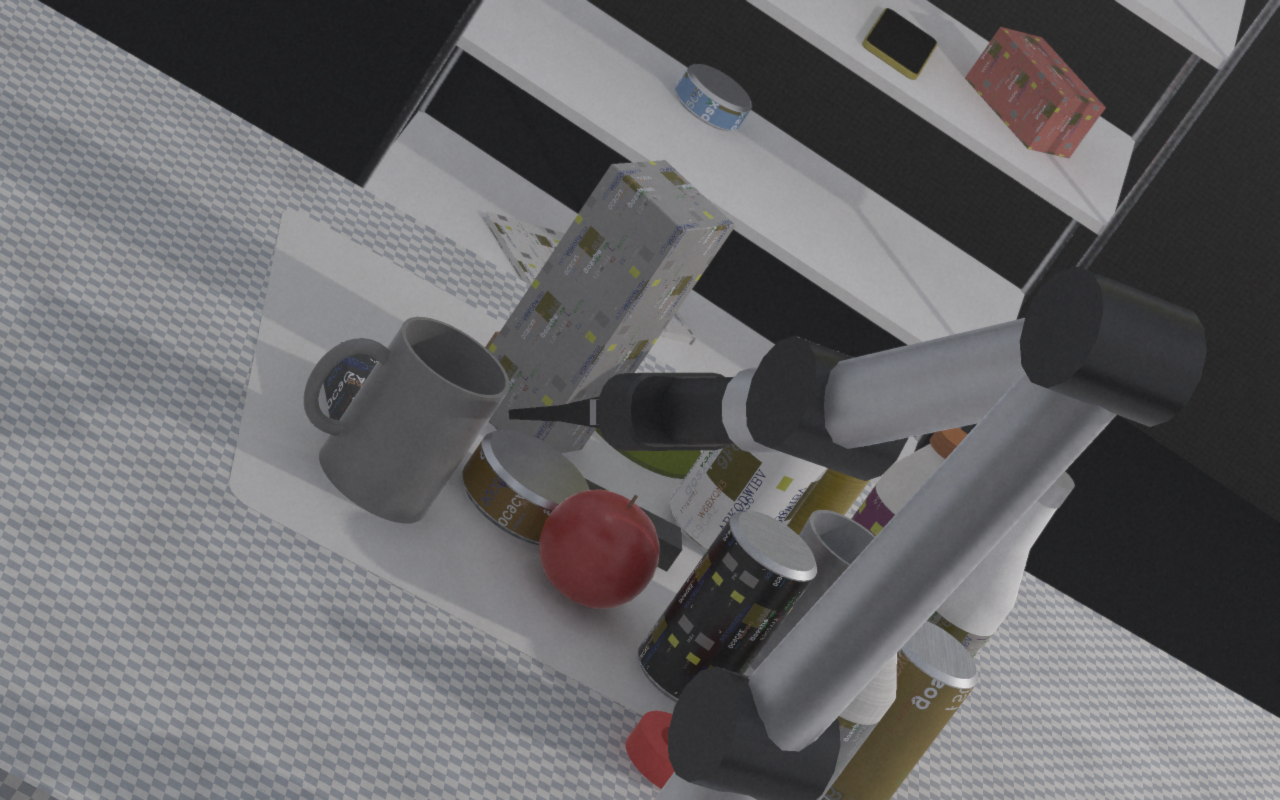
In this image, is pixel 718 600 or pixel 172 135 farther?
pixel 172 135

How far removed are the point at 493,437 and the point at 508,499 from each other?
53 millimetres

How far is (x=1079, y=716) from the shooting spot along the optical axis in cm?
328.8

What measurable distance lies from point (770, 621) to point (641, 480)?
0.288m

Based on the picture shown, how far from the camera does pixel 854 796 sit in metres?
2.959

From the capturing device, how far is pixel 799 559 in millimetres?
2937

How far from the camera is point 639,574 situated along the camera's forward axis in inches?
116.88

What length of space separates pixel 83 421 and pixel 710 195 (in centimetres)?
219.0

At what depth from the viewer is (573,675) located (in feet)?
9.567

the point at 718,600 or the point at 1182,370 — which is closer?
the point at 1182,370

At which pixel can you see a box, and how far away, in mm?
[605, 294], 3082 mm

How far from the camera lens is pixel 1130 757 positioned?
3280mm

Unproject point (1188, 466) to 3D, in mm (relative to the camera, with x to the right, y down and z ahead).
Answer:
(771, 93, 6441)

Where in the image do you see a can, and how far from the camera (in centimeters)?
(519, 482), 301.0 centimeters

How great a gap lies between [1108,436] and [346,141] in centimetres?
125.1

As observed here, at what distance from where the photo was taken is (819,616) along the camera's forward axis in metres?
2.577

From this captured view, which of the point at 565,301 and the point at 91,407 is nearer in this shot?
the point at 91,407

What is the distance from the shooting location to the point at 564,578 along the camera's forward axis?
9.731 feet

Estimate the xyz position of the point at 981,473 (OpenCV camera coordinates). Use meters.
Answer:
(0.186, 0.040, 2.497)
